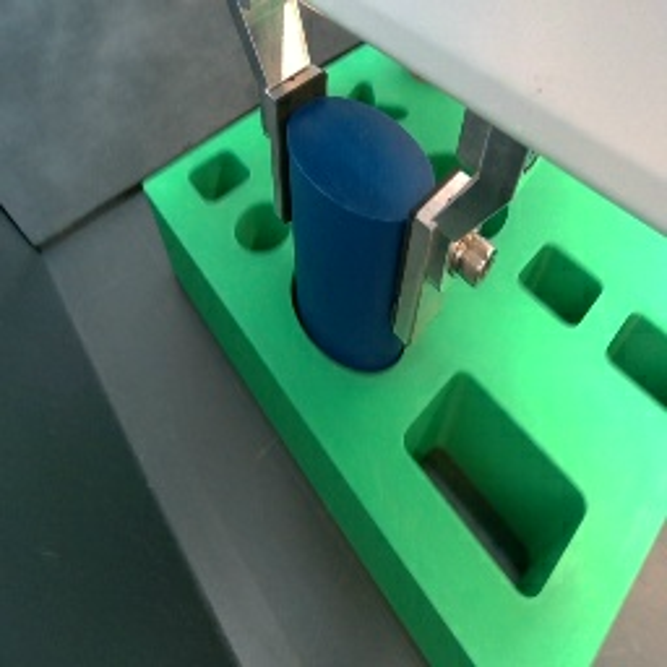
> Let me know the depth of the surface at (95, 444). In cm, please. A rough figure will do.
I'd say 18 cm.
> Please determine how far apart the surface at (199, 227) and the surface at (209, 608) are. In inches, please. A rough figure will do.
I get 5 in.
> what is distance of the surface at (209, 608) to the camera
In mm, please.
161 mm from the camera.
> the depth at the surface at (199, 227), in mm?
192 mm or so.
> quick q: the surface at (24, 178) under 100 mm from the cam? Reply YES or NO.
NO
